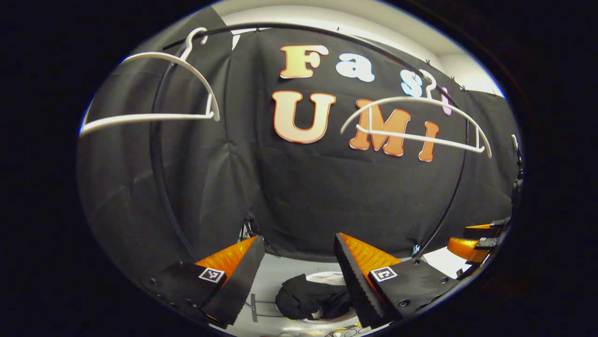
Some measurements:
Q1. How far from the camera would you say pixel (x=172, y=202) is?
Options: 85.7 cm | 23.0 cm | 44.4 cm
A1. 44.4 cm

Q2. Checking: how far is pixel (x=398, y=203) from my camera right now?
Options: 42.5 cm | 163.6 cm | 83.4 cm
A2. 83.4 cm

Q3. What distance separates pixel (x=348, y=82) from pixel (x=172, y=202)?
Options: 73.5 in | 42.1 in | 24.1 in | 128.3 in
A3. 42.1 in

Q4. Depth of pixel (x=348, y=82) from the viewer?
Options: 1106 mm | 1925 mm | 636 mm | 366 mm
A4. 636 mm

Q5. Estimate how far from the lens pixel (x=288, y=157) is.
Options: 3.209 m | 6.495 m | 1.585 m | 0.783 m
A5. 0.783 m

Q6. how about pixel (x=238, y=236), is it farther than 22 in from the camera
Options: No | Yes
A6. Yes

